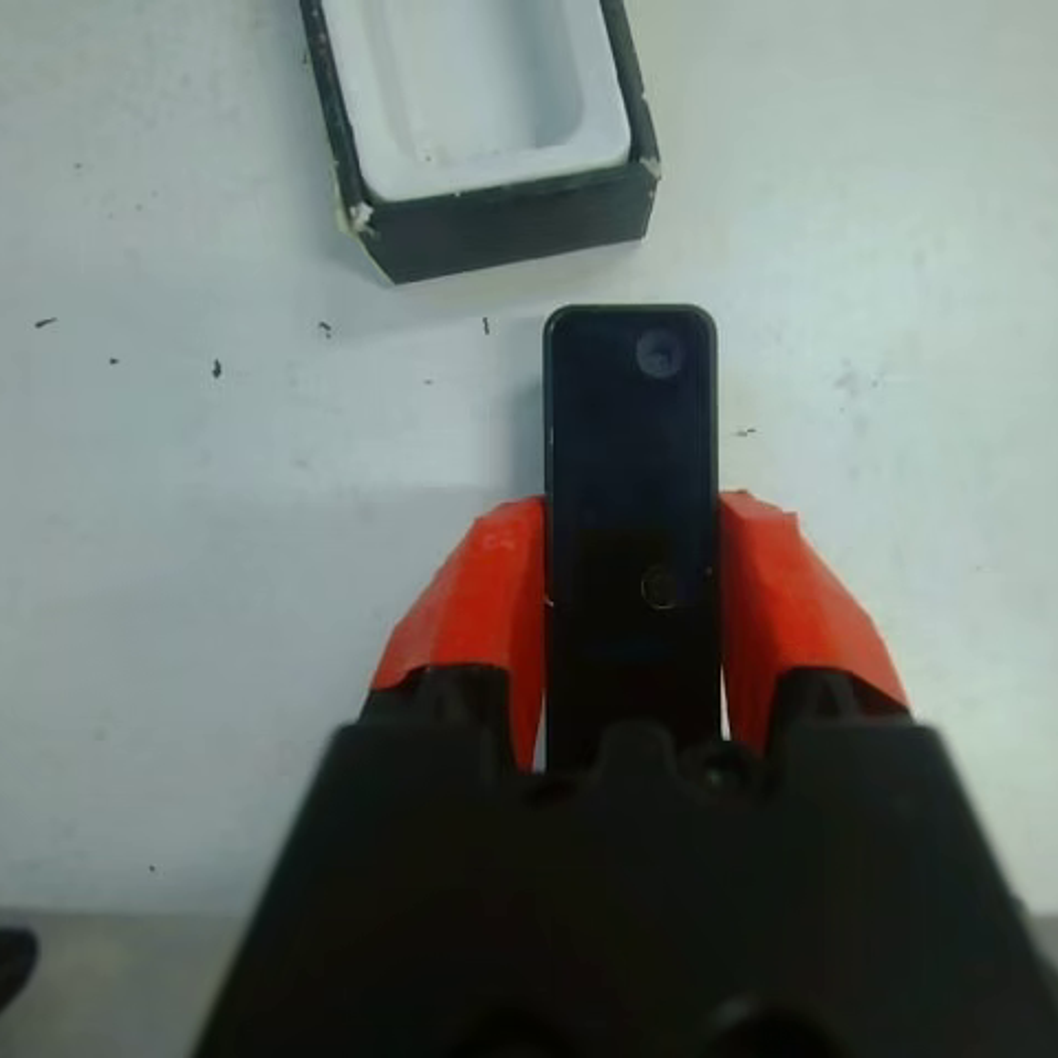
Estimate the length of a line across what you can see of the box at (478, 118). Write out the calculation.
Real size ~ 4.8 cm
Opposite edges: (330, 147), (642, 87)
Size in pixels = sqrt((642 - 330)**2 + (147 - 87)**2) = 318 px
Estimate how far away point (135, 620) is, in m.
0.112
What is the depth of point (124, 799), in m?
0.111
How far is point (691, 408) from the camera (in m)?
0.105
